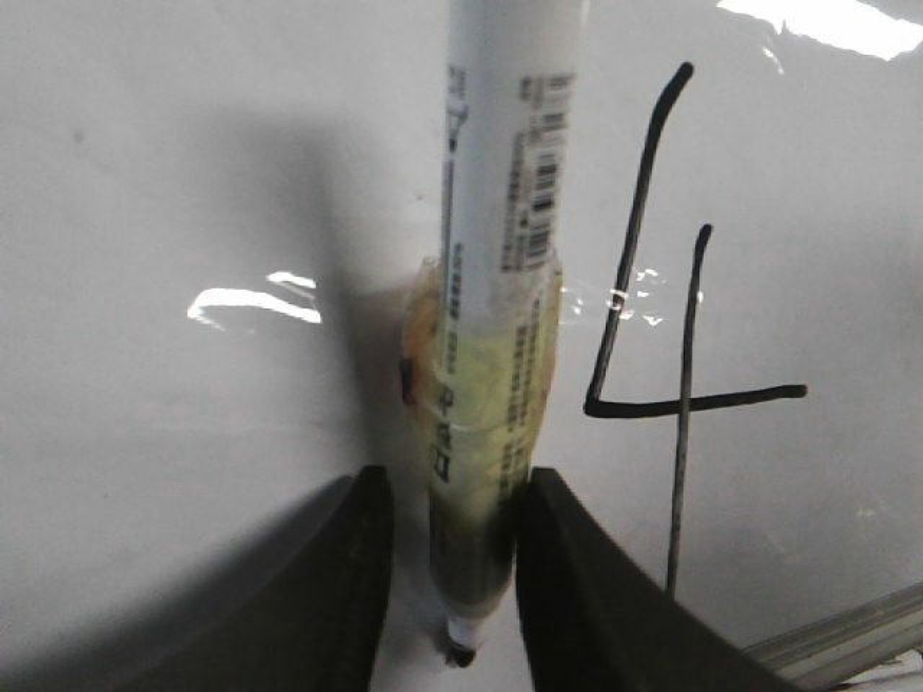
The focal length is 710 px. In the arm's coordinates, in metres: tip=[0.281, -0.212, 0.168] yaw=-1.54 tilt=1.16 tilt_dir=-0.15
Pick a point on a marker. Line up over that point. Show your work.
Marker: pixel (498, 289)
Spot straight below the gripper: (459, 519)
Error right in the image ≈ -0.016 m, ignoring height (the point only appears right of the landing spot because of the viewpoint)
Error up in the image ≈ 0.006 m
Image right, in the arm's axes = (cos(yaw), sin(yaw)) = (cos(-1.54), sin(-1.54)) = (0.031, -1.000)
Image up, in the arm's axes = (-sin(yaw), cos(yaw)) = (1.000, 0.031)
Move = error right × image right + error up × image up = -0.016 × (0.031, -1.000) + 0.006 × (1.000, 0.031) = (0.006, 0.016) m
Goal = tip + move = (0.281, -0.212) + (0.006, 0.016) = (0.287, -0.196) m
Length of the move = √(0.006² + 0.016²) = 0.017 m
Lined up already (within 0.02 m)? 0.017 < 0.02, so yes
